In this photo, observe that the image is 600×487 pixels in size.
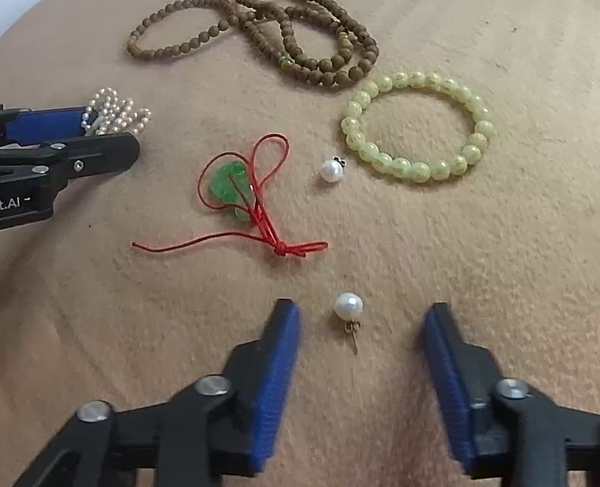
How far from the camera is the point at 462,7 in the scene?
19.2cm

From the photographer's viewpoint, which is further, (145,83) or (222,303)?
(145,83)

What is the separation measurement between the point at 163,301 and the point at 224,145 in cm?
7.3

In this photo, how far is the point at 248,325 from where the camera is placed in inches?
5.31

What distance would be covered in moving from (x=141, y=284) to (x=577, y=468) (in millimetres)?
153

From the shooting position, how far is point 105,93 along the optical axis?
0.21 meters

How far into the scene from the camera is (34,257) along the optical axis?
0.569ft

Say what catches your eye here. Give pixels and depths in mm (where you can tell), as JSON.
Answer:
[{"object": "loose pearl earring", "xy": [348, 307], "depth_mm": 126}, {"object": "pale yellow bead bracelet", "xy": [415, 134]}]

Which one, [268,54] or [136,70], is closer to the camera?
[268,54]

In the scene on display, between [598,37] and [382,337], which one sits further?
[598,37]

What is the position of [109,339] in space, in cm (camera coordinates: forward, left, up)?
(14.4, 7.5, -3.8)

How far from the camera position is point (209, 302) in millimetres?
142

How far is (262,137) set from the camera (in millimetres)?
169

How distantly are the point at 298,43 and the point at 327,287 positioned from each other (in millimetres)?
139

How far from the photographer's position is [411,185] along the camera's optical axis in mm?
146

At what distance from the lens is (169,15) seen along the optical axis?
24.8cm

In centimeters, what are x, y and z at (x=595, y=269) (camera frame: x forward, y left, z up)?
(11.4, -10.2, -1.2)

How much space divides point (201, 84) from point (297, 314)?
0.458ft
